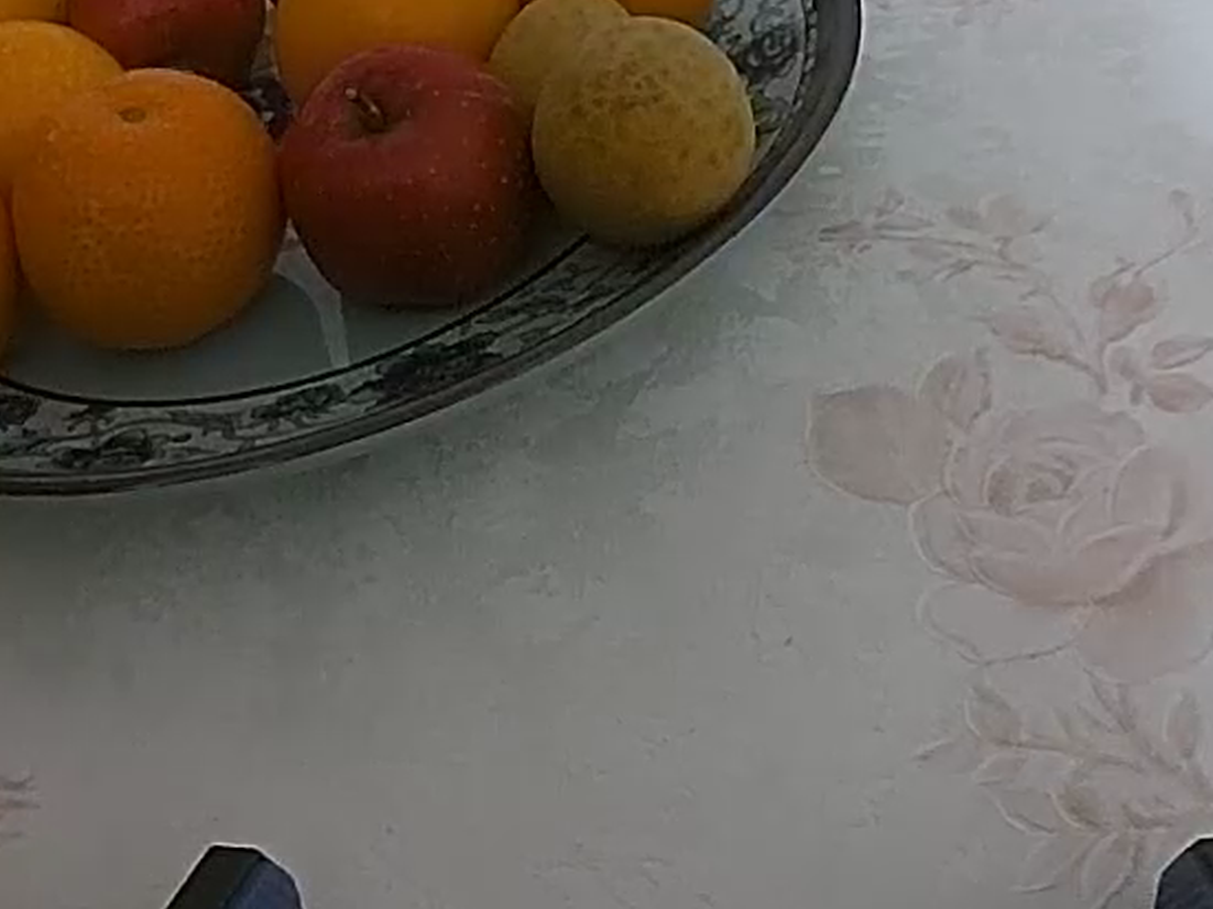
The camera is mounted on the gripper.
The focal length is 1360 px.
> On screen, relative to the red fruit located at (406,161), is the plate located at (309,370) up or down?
Down.
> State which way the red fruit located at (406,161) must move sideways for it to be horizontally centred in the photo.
Right.
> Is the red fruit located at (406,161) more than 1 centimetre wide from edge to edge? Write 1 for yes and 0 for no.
1
